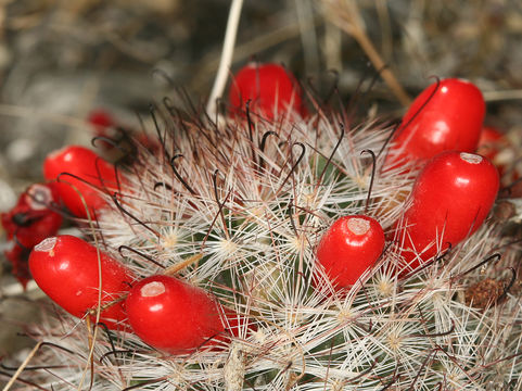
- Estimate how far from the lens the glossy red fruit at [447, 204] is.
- I'd say 10.3 cm.
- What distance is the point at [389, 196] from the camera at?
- Roughly 11.3 cm from the viewpoint.
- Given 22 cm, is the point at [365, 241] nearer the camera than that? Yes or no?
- Yes.
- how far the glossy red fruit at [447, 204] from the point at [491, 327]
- Approximately 1.8 cm.
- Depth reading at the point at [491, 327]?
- 11.0 cm, roughly.
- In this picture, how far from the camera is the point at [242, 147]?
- 11.6 cm, roughly.
